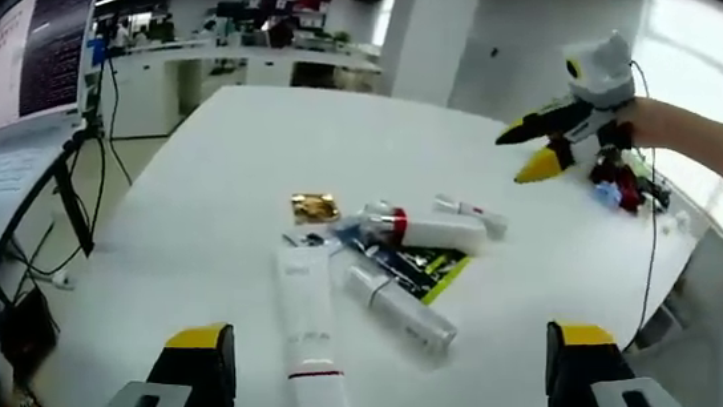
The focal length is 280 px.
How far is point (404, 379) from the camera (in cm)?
20.6
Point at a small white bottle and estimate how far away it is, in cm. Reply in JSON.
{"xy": [374, 287], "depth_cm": 25.6}
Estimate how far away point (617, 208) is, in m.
0.746
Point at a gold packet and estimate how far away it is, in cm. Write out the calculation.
Pixel: (311, 208)
Opposite edges: (293, 209), (337, 206)
Apparent size = √((337 − 293)² + (209 − 206)²) = 44 px
Actual size ≈ 6.2 cm
Depth = focal length × actual size / apparent size = 280 × 6.2 / 44 = 39.5 cm
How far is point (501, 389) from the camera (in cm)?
20.6
